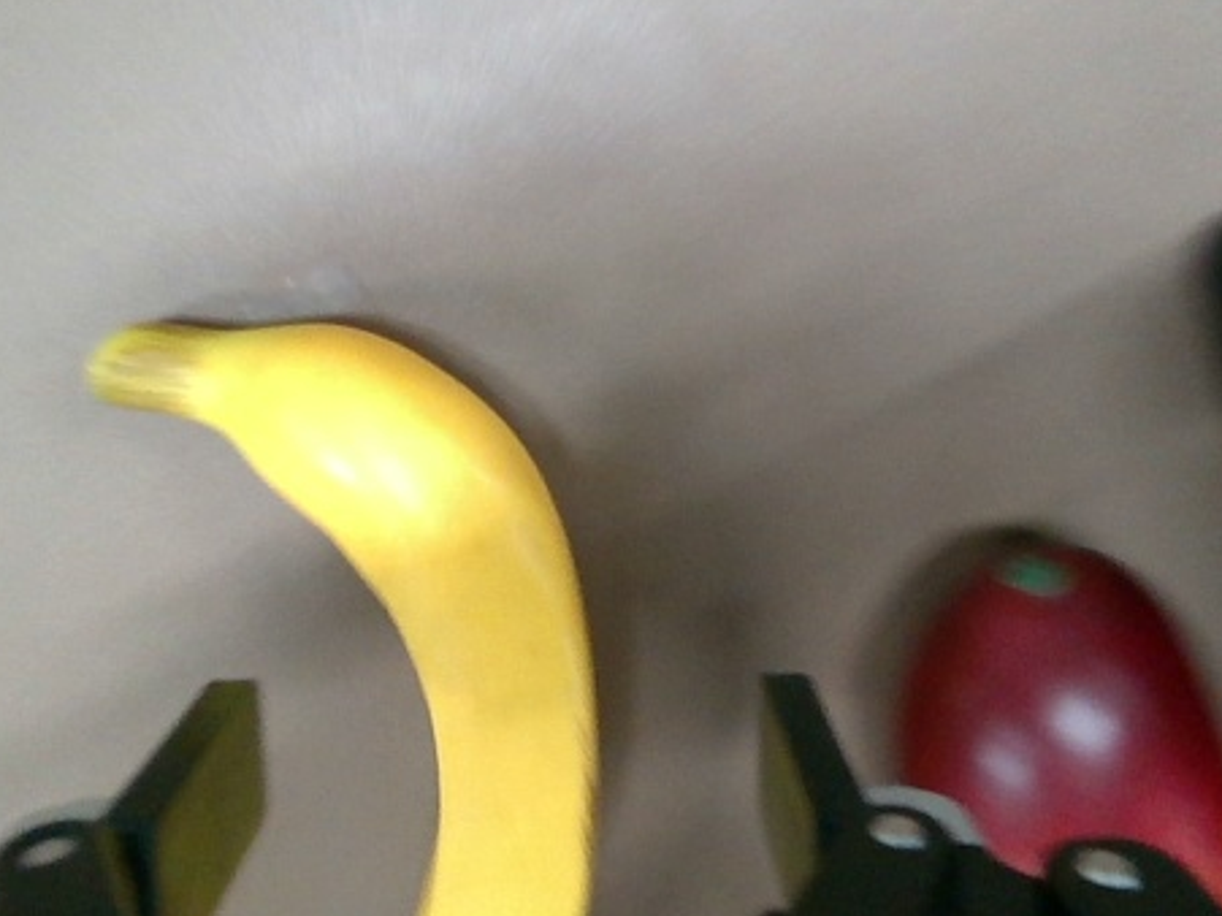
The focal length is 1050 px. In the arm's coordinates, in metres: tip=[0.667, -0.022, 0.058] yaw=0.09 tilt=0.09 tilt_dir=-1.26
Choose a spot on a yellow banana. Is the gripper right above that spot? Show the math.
Yellow banana: pixel (375, 443)
Where the gripper would land: (521, 626)
Offset right in the image ≈ -0.026 m
Offset up in the image ≈ 0.034 m
Image right, in the arm's axes = (cos(yaw), sin(yaw)) = (cos(0.09), sin(0.09)) = (0.996, 0.090)
Image up, in the arm's axes = (-sin(yaw), cos(yaw)) = (-0.090, 0.996)
Move = offset right × image right + offset up × image up = -0.026 × (0.996, 0.090) + 0.034 × (-0.090, 0.996) = (-0.029, 0.032) m
Goal = tip + move = (0.667, -0.022) + (-0.029, 0.032) = (0.638, 0.010) m
Distance to move = √((-0.029)² + 0.032²) = 0.043 m
Lined up (within 0.02 m)? 0.043 ≥ 0.02, so no
